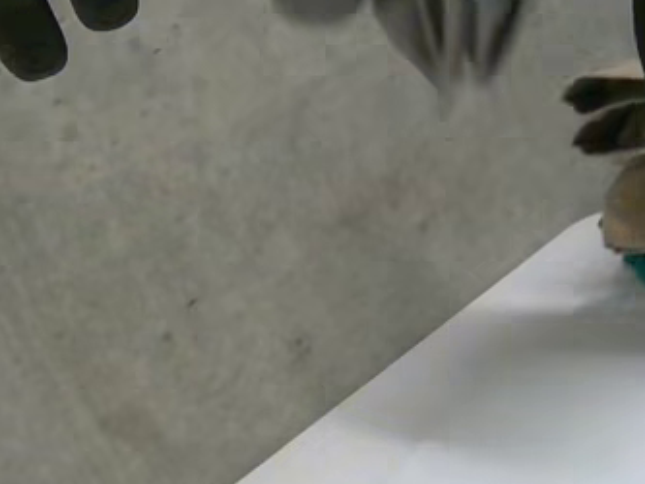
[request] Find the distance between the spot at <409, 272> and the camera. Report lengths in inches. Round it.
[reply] 33
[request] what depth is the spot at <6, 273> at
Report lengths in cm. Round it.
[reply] 63
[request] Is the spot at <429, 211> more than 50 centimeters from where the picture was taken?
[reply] Yes
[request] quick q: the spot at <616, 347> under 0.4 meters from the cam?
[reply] No
